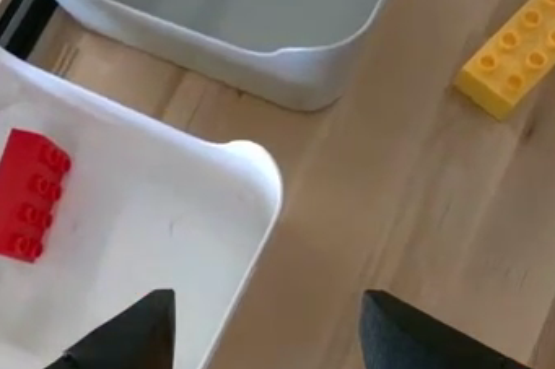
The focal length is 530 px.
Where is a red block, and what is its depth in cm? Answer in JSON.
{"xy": [17, 218], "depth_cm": 26.2}
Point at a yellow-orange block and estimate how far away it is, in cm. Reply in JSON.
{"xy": [552, 23], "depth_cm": 25.8}
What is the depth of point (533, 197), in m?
0.26
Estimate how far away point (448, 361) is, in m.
0.07
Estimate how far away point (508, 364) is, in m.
0.07
